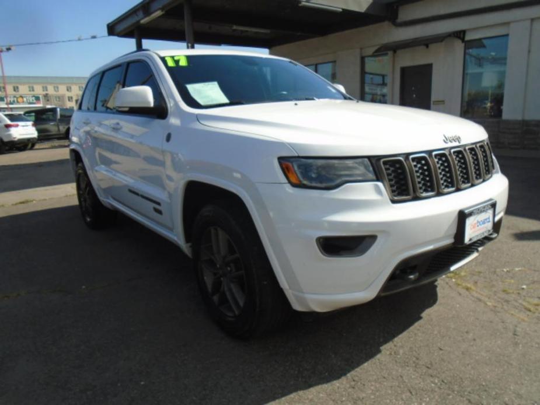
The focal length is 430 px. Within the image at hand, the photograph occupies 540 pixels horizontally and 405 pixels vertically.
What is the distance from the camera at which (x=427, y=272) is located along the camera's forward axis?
2350 mm

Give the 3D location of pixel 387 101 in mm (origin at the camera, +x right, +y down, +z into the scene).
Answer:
(3798, -3244, 13750)

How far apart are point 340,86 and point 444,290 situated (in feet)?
7.07

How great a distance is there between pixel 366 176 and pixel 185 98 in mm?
1514

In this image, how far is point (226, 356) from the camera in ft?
8.29

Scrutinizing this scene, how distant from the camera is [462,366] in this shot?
7.67 feet

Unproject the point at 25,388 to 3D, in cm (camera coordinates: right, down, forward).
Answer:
(-132, 100, 230)

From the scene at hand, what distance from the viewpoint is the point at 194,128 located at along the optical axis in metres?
2.72

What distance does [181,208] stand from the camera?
2.90 metres

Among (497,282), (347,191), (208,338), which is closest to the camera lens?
(347,191)

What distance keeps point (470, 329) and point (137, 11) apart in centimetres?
1200

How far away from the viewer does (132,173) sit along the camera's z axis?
3658 mm

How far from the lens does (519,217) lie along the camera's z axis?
496 centimetres

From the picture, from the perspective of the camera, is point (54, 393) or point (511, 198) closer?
point (54, 393)

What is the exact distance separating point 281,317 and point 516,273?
2215 mm

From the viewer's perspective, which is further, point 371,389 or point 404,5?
point 404,5

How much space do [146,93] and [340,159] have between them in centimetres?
158

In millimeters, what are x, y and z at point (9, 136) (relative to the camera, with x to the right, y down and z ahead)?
(-10636, -2683, 17438)

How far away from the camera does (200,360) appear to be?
8.21ft

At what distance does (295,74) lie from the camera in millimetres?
3834

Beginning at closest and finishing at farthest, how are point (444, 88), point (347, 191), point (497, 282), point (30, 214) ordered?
1. point (347, 191)
2. point (497, 282)
3. point (30, 214)
4. point (444, 88)

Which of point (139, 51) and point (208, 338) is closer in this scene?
point (208, 338)

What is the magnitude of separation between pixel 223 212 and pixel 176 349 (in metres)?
0.91
